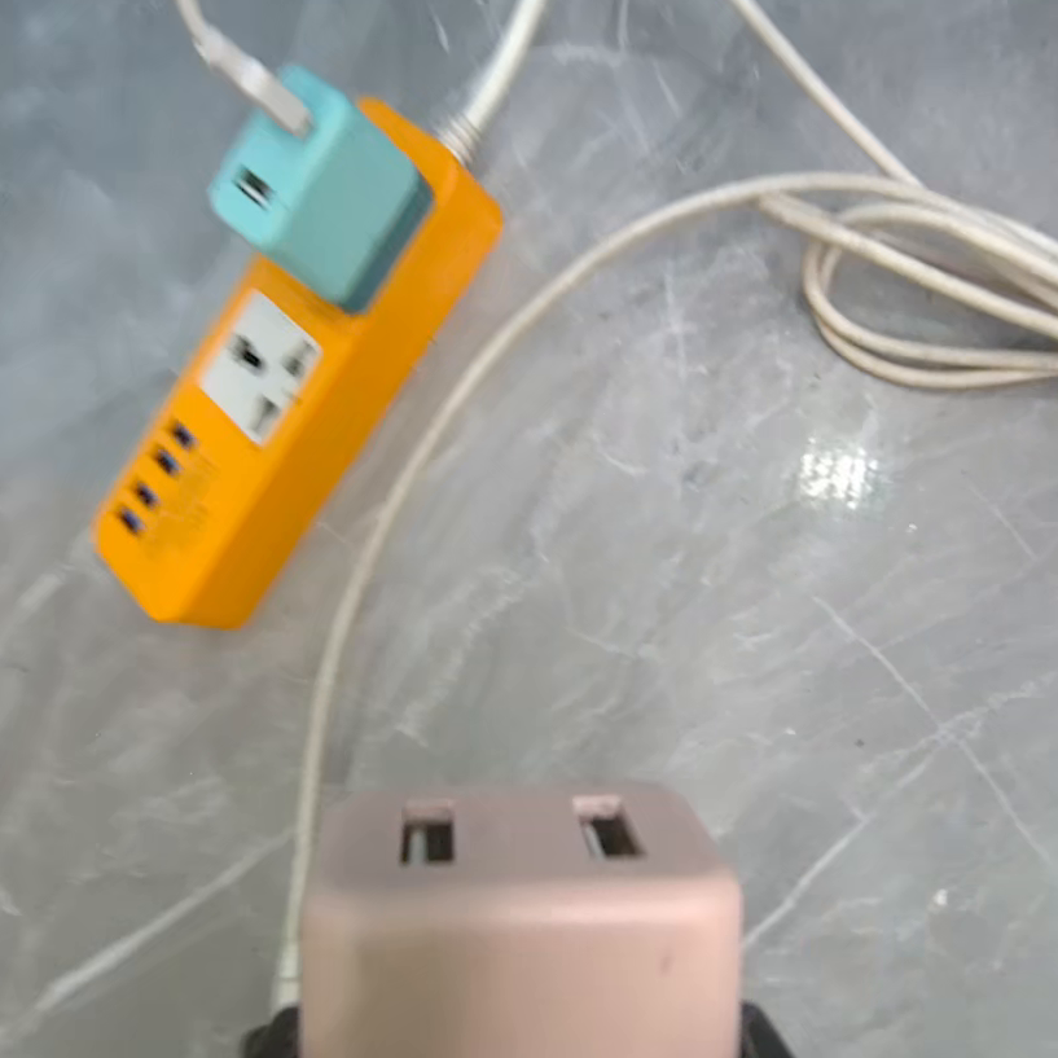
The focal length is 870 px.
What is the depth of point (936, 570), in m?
0.209
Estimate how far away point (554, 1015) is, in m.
0.073
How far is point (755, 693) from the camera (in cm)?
22.2
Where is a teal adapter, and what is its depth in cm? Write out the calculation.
Location: (323, 198)
Edge pixels: (269, 260), (373, 122)
Span in pixels = √((373 - 269)² + (260 - 122)²) = 173 px
Physical span ≈ 4.0 cm
Depth = focal length × physical span / span in pixels = 870 × 4.0 / 173 = 20.1 cm
